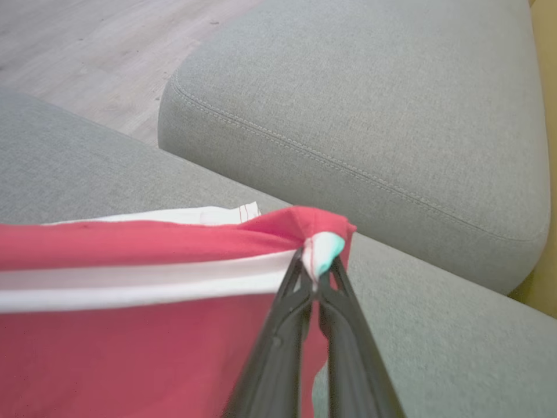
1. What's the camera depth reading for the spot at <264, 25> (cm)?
Depth: 50.0 cm.
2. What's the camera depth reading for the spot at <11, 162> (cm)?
Depth: 26.2 cm.
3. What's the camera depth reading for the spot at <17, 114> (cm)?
Depth: 30.5 cm.
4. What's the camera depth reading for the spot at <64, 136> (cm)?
Depth: 29.3 cm.
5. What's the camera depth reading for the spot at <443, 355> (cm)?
Depth: 19.1 cm.
